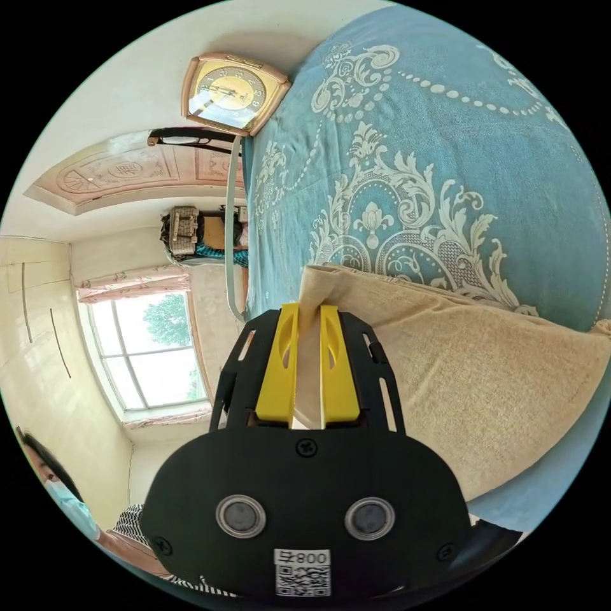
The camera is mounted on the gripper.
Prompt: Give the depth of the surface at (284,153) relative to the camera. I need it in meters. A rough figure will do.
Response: 0.35 m

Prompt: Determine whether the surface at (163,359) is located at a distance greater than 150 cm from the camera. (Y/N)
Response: Y

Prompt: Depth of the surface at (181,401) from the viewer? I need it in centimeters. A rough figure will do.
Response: 276 cm

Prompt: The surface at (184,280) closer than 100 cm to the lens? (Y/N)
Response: N

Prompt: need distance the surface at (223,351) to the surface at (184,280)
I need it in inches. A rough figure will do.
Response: 52 in

